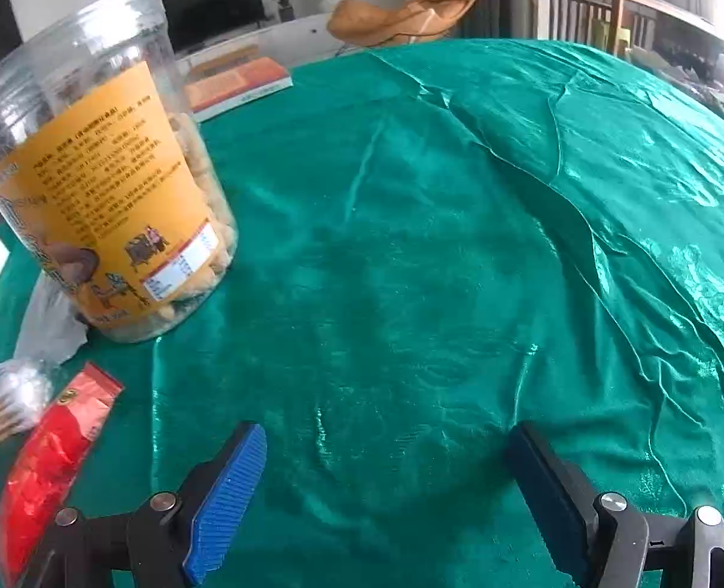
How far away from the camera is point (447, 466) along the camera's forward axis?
0.350 ft

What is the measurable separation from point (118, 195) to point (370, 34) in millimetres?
2100

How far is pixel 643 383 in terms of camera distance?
0.107 meters

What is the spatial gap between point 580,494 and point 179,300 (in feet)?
0.573

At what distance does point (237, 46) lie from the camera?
237.5cm

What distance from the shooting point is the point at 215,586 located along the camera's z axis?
0.289 feet

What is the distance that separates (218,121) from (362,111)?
175mm

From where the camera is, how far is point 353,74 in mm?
387

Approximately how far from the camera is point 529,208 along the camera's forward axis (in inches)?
7.13

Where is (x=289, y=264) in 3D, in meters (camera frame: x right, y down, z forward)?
(-0.036, -0.015, 0.180)

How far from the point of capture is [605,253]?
0.502 ft

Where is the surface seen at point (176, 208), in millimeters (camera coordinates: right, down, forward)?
(-80, -38, 141)

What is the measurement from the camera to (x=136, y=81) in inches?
3.99

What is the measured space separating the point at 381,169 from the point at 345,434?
0.167 metres

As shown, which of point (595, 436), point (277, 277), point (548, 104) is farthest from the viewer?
point (548, 104)

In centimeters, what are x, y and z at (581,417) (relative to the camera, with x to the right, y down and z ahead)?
(7.7, 4.2, 10.7)

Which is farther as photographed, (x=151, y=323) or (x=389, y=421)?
(x=151, y=323)

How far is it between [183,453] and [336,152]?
0.214m

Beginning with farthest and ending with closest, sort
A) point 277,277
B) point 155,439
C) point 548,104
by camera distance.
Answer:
point 548,104 → point 277,277 → point 155,439

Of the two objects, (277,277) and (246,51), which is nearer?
(277,277)

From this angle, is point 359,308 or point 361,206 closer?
point 359,308

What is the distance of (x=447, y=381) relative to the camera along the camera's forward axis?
0.127m

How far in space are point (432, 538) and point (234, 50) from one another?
326.7 centimetres
